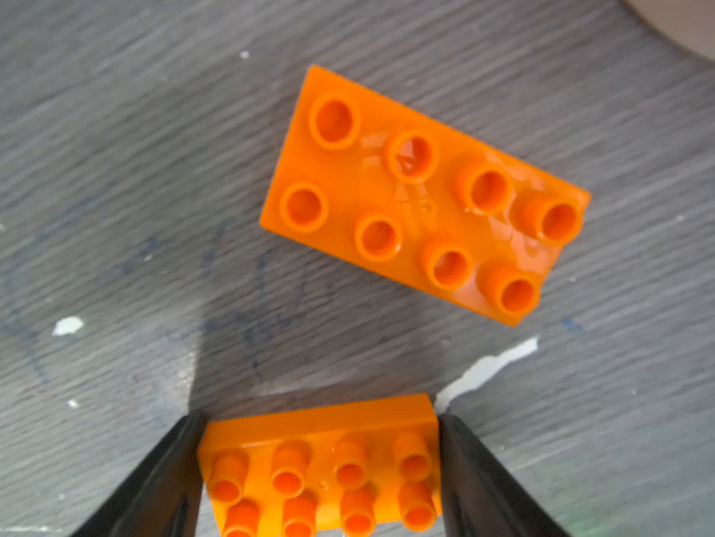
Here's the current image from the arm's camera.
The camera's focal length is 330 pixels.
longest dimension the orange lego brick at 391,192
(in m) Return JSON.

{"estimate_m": 0.059}

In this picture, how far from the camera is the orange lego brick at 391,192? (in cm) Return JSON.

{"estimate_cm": 6.6}

